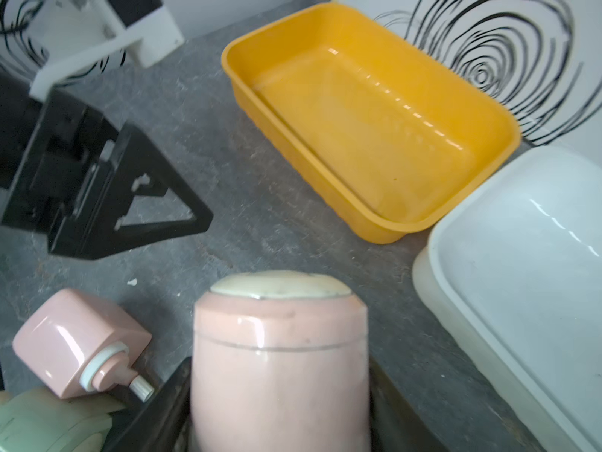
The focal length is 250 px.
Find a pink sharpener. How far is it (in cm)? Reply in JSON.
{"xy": [279, 351], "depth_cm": 6.2}
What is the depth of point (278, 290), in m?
0.07
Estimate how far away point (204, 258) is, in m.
0.30
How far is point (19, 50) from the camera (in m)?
0.42
